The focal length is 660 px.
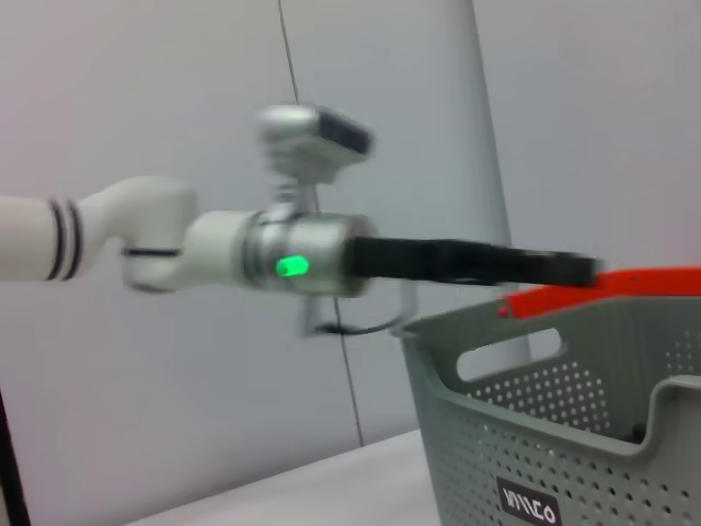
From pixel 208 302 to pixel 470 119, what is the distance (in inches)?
16.86

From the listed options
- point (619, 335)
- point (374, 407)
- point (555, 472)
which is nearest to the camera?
point (555, 472)

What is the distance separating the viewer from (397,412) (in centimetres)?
89.4

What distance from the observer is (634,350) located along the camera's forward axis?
602 mm

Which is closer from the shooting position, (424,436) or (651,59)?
(424,436)

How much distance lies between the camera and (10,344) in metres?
0.72

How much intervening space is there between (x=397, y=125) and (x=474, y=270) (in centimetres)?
48.7

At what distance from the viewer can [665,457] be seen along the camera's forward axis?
0.29 meters

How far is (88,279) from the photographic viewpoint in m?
0.75

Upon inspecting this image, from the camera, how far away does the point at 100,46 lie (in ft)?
2.43

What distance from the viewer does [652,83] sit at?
66.6cm

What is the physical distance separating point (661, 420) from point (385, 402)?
621 millimetres

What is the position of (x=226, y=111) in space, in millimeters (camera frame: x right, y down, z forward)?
(-156, -183, 793)

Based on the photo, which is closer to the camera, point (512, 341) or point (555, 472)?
point (555, 472)

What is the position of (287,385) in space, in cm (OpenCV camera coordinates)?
(-8.8, 15.2, 83.9)

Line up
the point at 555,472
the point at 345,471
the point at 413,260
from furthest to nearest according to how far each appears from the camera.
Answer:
the point at 345,471
the point at 413,260
the point at 555,472

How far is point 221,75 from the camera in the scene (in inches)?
31.05

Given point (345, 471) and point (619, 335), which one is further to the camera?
point (345, 471)

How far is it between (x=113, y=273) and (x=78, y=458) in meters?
0.21

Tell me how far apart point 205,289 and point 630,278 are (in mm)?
470

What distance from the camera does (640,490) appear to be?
0.31m

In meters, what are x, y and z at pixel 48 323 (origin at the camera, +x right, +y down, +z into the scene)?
(-0.340, 0.065, 0.737)

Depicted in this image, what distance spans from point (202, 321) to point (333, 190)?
23.1 cm
